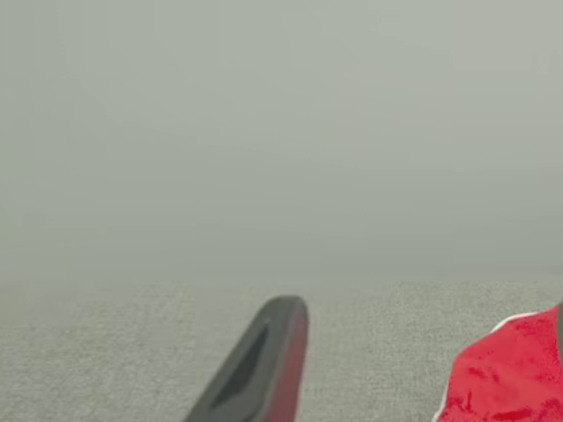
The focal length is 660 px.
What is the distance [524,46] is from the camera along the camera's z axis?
2.022ft

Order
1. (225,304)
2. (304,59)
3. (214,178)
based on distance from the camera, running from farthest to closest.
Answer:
(214,178) → (304,59) → (225,304)

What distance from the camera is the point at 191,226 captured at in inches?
29.89

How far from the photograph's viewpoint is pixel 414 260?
28.39 inches

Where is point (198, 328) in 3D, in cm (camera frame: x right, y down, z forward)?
(-4.5, 6.6, 38.3)

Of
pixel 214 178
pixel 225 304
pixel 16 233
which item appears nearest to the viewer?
pixel 225 304

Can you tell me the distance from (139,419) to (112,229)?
491 mm

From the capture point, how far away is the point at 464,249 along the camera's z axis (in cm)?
70.7

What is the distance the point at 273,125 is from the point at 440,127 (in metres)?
0.168

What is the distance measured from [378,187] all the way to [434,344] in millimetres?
375

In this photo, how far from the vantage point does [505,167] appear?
2.179ft

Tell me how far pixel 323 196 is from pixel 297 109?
0.311 feet

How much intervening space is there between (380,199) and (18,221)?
1.280 ft

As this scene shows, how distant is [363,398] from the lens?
0.982 feet

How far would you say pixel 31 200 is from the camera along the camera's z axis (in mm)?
781

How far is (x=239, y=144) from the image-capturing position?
0.711m

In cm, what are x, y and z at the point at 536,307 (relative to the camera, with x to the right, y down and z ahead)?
(14.9, 5.7, 36.7)

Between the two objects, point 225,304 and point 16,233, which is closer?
point 225,304

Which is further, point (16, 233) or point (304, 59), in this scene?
point (16, 233)

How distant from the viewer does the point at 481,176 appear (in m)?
0.673

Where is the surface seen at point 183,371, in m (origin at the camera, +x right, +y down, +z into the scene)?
(-0.047, 0.080, 0.339)

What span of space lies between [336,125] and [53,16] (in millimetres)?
278
